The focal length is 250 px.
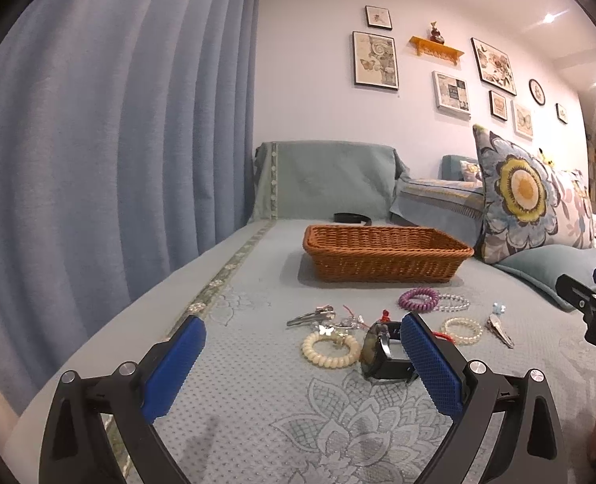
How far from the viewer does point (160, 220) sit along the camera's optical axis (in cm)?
52.4

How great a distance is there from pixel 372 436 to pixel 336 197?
1221 millimetres

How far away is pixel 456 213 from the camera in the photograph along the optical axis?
0.681m

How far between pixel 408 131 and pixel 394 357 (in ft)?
5.186

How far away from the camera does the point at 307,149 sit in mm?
1296

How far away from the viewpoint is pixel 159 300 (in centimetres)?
33.8

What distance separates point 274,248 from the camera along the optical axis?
0.609m

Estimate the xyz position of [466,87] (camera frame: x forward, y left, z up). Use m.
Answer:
(1.229, -1.249, 1.179)

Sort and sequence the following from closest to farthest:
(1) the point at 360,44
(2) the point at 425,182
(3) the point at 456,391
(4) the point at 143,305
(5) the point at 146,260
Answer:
(3) the point at 456,391
(4) the point at 143,305
(5) the point at 146,260
(2) the point at 425,182
(1) the point at 360,44

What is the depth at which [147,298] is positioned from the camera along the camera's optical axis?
34.6 centimetres

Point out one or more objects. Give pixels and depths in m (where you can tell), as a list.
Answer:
- black watch [383,357]: 0.167 m
- red cord [446,337]
- little charms [345,323]: 0.267 m

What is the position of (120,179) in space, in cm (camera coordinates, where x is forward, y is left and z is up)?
(41.5, 38.2, 13.7)

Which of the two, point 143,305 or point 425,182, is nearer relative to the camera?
point 143,305

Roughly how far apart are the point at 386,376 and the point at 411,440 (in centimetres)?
6.4

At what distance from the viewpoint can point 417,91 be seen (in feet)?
4.240

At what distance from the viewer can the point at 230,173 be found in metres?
0.959

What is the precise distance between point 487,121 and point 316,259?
77.09 inches

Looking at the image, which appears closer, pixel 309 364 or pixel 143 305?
pixel 309 364
